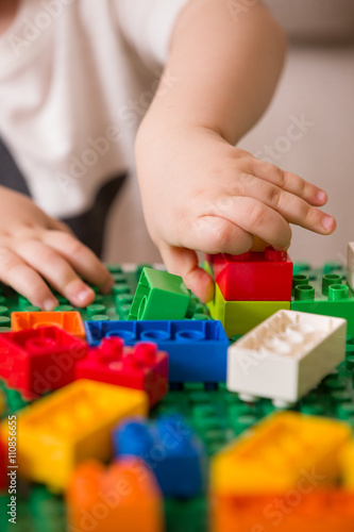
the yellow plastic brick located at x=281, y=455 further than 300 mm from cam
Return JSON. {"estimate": true}
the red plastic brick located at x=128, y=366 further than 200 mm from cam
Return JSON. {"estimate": true}
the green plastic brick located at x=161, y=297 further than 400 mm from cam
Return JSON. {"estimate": true}
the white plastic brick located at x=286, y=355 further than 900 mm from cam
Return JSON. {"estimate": false}
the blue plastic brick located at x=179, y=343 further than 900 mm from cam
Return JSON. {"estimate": false}
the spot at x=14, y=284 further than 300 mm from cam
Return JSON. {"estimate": true}
